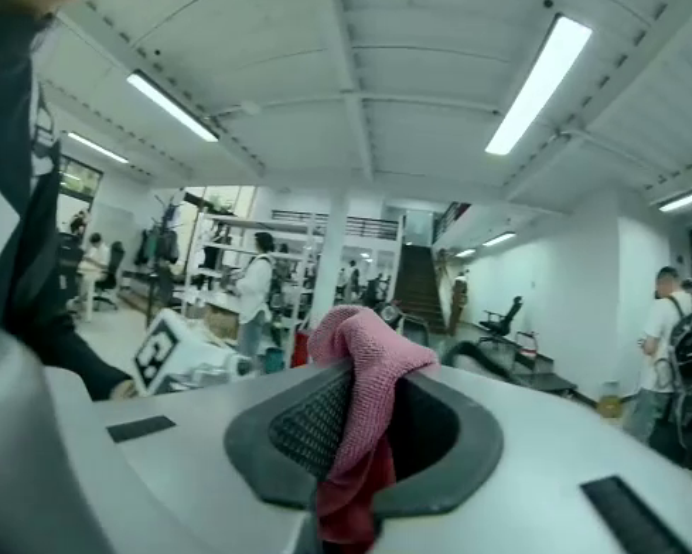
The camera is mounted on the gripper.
[request] How far back from the lens is the spot at (x=379, y=150)? No need to be exact. Tell me briefly.
[reply] Depth: 2.5 m.
[request] Taking 1.9 m as the threshold, is the spot at (x=195, y=142) beyond it from the camera? (Y/N)
[reply] Y.
[request] From this vantage point, how far off is the spot at (x=252, y=72)? No need to be exact. Answer in a sentence.
[reply] The spot at (x=252, y=72) sits about 1.4 m away.
[request] What depth would a depth sensor at the camera report for the spot at (x=289, y=128)? No need to be exact. Tell me briefly.
[reply] Around 2.3 m.
[request] Using depth, how far is the spot at (x=379, y=150) from the spot at (x=289, y=128)? No need to be exact. Tell me briefly.
[reply] About 1.2 m apart.
[request] Out of the spot at (x=204, y=133) and the spot at (x=340, y=203), which is closer in? Tell me briefly.
[reply] The spot at (x=204, y=133), by the look of it.
